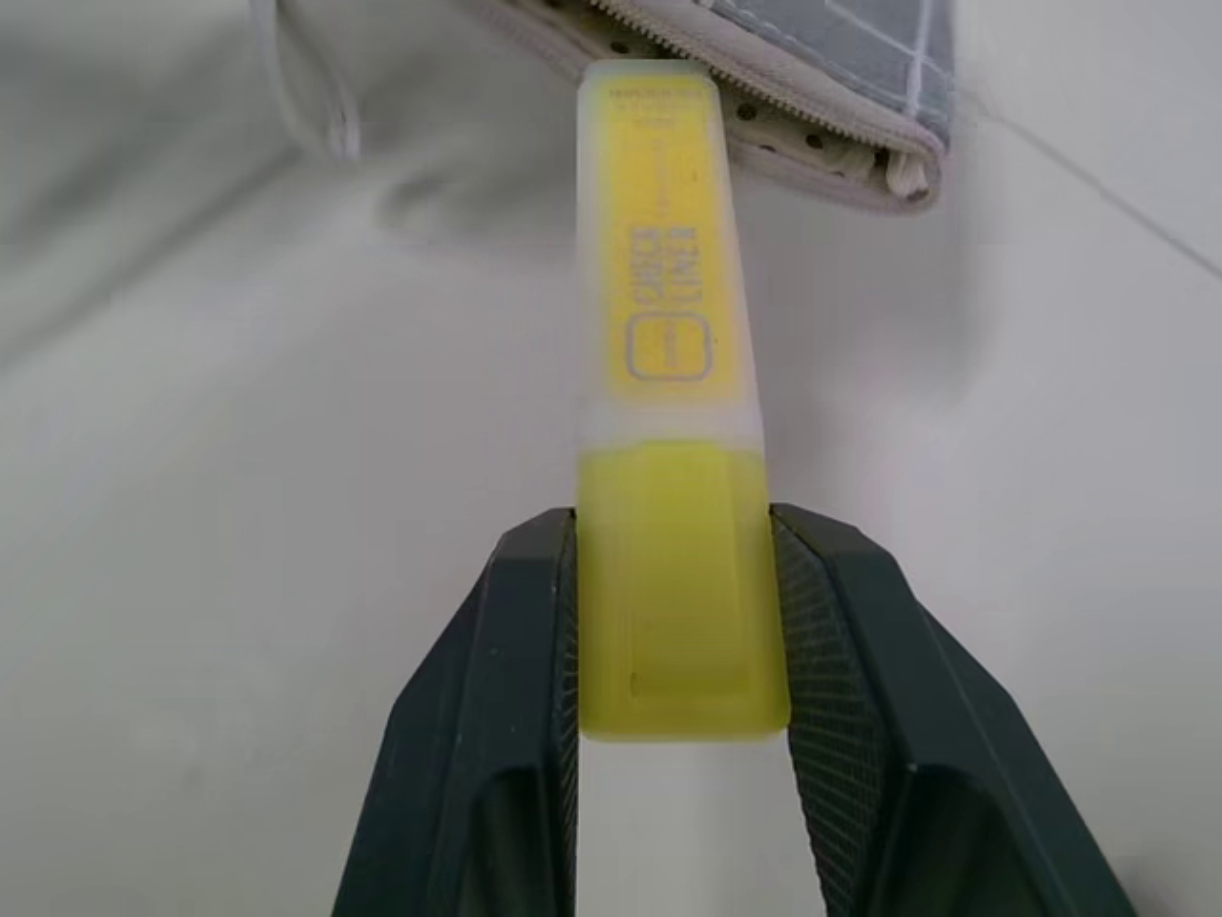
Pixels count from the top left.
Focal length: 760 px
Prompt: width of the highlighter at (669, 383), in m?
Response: 0.022

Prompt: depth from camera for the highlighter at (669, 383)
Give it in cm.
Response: 9.9

